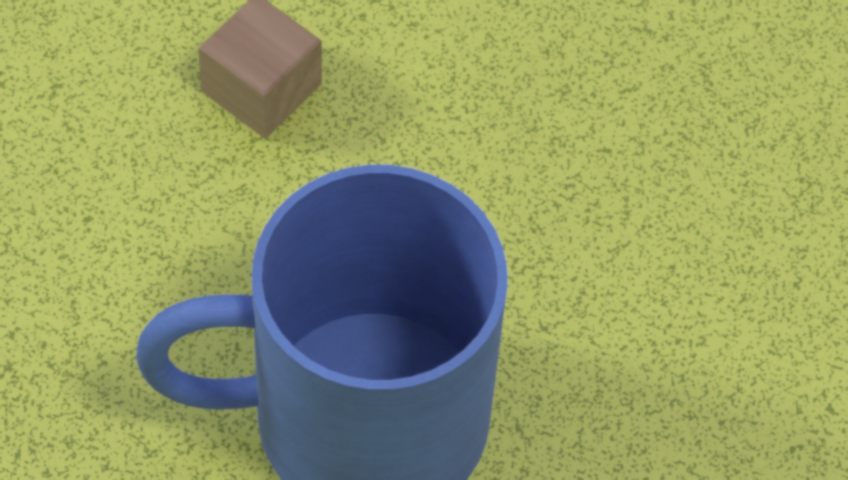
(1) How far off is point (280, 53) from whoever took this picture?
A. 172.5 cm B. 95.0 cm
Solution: B
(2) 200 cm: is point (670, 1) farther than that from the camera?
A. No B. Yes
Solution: A
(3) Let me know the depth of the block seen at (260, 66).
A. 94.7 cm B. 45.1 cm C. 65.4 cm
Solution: A
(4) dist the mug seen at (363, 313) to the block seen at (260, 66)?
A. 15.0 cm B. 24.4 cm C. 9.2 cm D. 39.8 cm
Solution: C
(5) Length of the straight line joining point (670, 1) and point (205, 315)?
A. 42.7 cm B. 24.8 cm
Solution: B
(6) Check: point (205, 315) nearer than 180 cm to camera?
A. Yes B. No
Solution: A
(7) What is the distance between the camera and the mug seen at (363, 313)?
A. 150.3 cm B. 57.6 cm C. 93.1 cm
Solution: C
